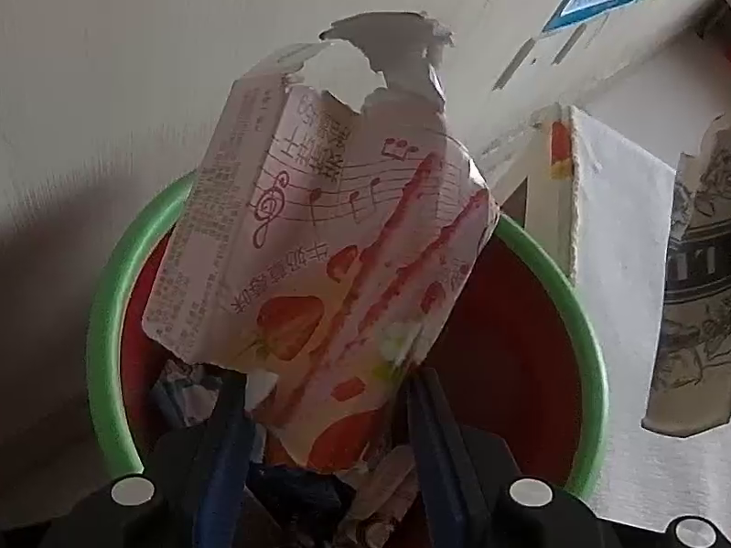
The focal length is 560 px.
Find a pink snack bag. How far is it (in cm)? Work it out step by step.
Location: (328, 238)
Endpoints: (204, 158), (459, 291)
Size in the image = √((459 − 204)² + (291 − 158)²) = 288 px
Real size ≈ 5.8 cm
Distance = focal length × real size / size in the image = 560 × 5.8 / 288 = 11.3 cm
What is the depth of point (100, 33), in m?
0.203
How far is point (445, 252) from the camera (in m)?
0.111
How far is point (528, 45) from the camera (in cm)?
59.9
